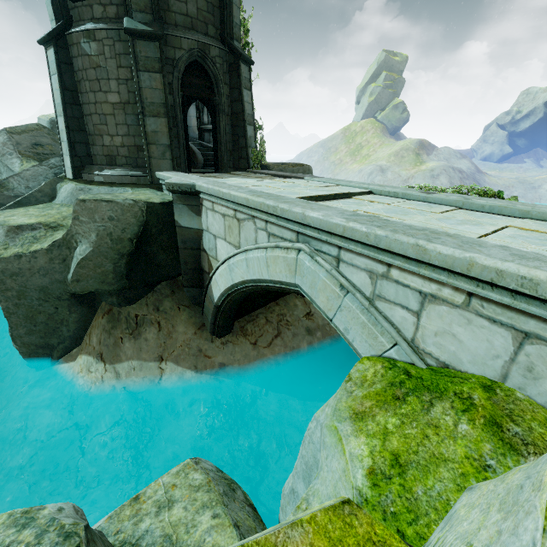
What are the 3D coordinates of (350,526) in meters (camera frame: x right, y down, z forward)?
(0.38, 1.24, 1.34)

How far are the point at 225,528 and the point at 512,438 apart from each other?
3.49 metres

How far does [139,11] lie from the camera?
788 cm

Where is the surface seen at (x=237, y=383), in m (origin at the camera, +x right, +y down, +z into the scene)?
(-1.04, 3.14, 7.81)

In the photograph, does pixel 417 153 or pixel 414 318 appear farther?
pixel 417 153

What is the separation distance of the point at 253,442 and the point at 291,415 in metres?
1.23

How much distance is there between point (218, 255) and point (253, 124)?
23.3 feet

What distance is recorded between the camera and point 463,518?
1274 mm

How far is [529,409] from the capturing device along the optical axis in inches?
87.4

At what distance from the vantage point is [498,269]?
86.5 inches

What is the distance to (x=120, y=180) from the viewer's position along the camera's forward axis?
943 cm

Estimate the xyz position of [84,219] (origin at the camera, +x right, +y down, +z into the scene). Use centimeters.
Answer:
(-487, -140, 703)

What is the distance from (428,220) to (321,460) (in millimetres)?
3670

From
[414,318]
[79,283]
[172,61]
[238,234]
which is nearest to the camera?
[414,318]

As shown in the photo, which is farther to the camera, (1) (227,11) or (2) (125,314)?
(1) (227,11)

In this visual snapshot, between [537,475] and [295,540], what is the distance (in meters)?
1.06

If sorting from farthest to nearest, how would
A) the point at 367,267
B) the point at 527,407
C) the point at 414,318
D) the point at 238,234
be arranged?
the point at 238,234 > the point at 367,267 > the point at 414,318 > the point at 527,407

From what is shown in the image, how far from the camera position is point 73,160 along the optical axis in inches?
380

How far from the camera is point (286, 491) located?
412cm

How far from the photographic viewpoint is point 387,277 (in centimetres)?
317

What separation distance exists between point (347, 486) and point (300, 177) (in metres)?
7.94

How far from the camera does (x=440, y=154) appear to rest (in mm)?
44656

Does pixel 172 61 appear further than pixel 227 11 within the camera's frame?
No
